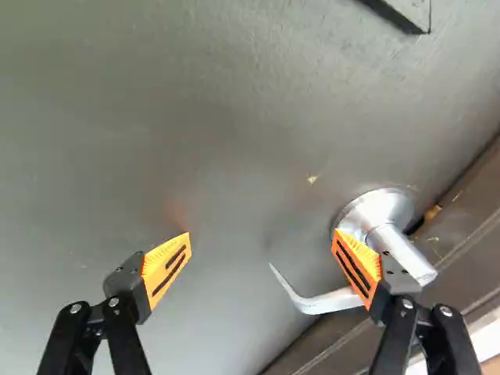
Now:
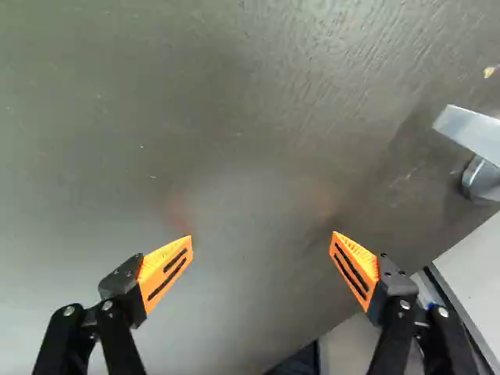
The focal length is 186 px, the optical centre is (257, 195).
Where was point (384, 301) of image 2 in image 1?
on the gripper
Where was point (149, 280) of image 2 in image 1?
moved
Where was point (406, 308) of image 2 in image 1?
on the gripper
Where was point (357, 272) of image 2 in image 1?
on the gripper
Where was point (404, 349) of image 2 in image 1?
on the gripper
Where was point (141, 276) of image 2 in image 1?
moved
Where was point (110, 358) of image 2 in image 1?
on the gripper
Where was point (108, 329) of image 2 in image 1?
on the gripper
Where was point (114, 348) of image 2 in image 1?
on the gripper
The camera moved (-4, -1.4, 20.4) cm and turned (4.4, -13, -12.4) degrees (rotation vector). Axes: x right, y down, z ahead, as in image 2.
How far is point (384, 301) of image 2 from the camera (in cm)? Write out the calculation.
In image 1: it moves with the camera, so can't triangulate
Estimated depth ≈ 10.9 cm
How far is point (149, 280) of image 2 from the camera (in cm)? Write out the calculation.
In image 1: it moved, so can't triangulate
Estimated depth ≈ 12.1 cm
